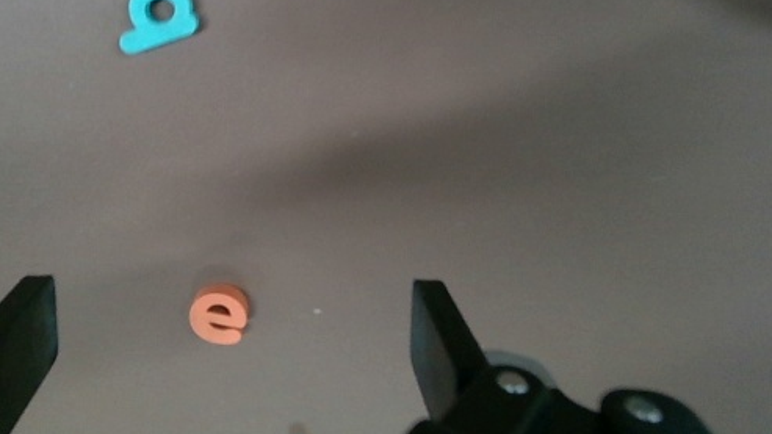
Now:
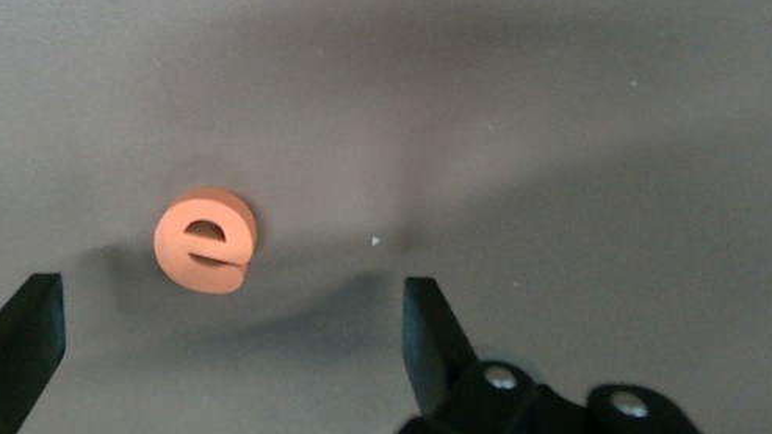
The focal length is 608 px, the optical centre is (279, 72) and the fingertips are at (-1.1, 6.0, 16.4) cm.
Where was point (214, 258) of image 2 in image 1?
[224, 325]
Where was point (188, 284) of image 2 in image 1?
[208, 339]
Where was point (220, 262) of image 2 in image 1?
[227, 327]
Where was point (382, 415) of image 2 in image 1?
[345, 407]
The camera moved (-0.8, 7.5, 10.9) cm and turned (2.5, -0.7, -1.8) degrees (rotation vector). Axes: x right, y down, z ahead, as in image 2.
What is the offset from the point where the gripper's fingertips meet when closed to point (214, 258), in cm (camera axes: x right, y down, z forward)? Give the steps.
Match in image 1: (224, 325)
Lens distortion: small
Without the rotation = (224, 325) rotated by (-2.5, 0.7, 1.8) degrees = (222, 355)
Disparity in y = 355 - 258 = 97 px
Pixels from centre = 355 - 72 = 283 px
Depth = (focal length * move down - pixels from centre * move ahead) / disparity = (608 * 7.5 - 283 * 10.9) / 97 = (4560 - 3084.7) / 97 = 1475.3 / 97 = 15.2 cm
Right of the camera = (x - centre x) * depth / focal length = (214 - 279) * 15.2 / 608 = -1.6 cm
Down from the camera = (y - centre y) * depth / focal length = (258 - 72) * 15.2 / 608 = 4.6 cm
From the fingertips = (right, down, depth) - fingertips = (-1.6, 4.6, 15.2) - (-1.1, 6.0, 16.4) = (-0.5, -1.4, -1.2) cm
Would closing now pinch that exact spot? maybe
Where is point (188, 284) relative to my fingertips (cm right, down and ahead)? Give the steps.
Match in image 1: (208, 339)
Lens distortion: small
Without the rotation = (208, 339) rotated by (-2.5, 0.7, 1.8) degrees = (205, 369)
Disparity in y = 369 - 284 = 85 px
Pixels from centre = 369 - 72 = 297 px
Depth = (focal length * move down - pixels from centre * move ahead) / disparity = (608 * 7.5 - 297 * 10.9) / 85 = (4560 - 3237.3) / 85 = 1322.7 / 85 = 15.6 cm
Right of the camera = (x - centre x) * depth / focal length = (188 - 279) * 15.6 / 608 = -2.3 cm
Down from the camera = (y - centre y) * depth / focal length = (284 - 72) * 15.6 / 608 = 5.4 cm
From the fingertips = (right, down, depth) - fingertips = (-2.3, 5.4, 15.6) - (-1.1, 6.0, 16.4) = (-1.2, -0.6, -0.8) cm
Would closing now pinch that exact spot? yes
